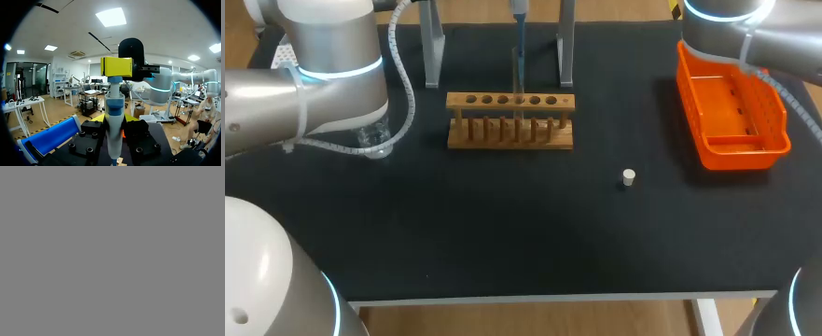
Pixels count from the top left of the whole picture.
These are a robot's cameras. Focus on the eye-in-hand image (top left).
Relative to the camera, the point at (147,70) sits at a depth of 13.6 centimetres.
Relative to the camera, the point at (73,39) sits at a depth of 198.5 centimetres.
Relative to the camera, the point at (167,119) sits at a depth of 163.7 centimetres.
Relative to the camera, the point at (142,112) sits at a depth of 211.8 centimetres.
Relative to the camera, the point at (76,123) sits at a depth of 24.5 centimetres.
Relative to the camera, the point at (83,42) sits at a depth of 229.2 centimetres.
